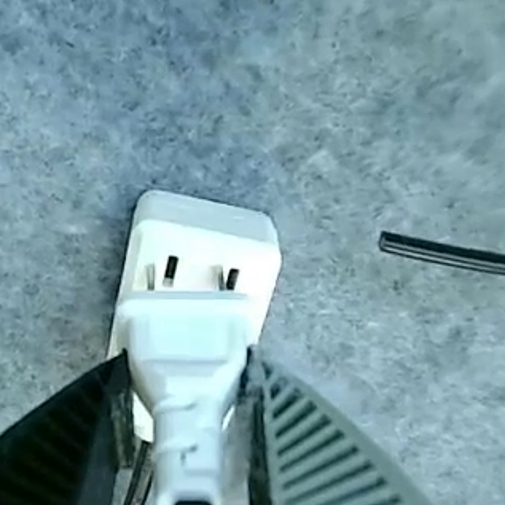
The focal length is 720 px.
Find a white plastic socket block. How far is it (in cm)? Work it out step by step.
Position in the image: (191, 244)
Edges: (129, 244), (275, 283)
Size in the image = sqrt((275 - 129)^2 + (283 - 244)^2) = 151 px
Actual size: about 3.1 cm
Distance = focal length * actual size / size in the image = 720 * 3.1 / 151 = 14.8 cm
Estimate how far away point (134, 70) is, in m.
0.138
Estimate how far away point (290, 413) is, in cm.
11.3
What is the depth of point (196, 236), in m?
0.142
